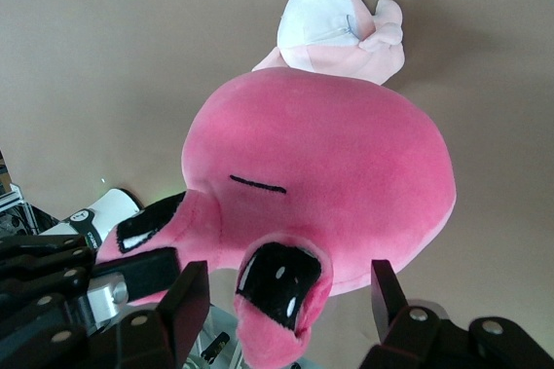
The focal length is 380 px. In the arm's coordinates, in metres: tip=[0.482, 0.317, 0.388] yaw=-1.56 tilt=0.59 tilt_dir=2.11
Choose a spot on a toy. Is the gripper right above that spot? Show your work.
Toy: at (321, 165)
Spot straight below the gripper: (337, 218)
Gap right in the image ≈ -0.020 m
Gap up in the image ≈ 0.019 m
Image right, in the arm's axes = (cos(yaw), sin(yaw)) = (cos(-1.56), sin(-1.56)) = (0.011, -1.000)
Image up, in the arm's axes = (-sin(yaw), cos(yaw)) = (1.000, 0.011)
Move = gap right × image right + gap up × image up = -0.020 × (0.011, -1.000) + 0.019 × (1.000, 0.011) = (0.019, 0.020) m
Target = tip + move = (0.482, 0.317) + (0.019, 0.020) = (0.501, 0.337) m
Distance to move = √(0.019² + 0.020²) = 0.028 m
Lined up (within 0.02 m)? 0.028 ≥ 0.02, so no
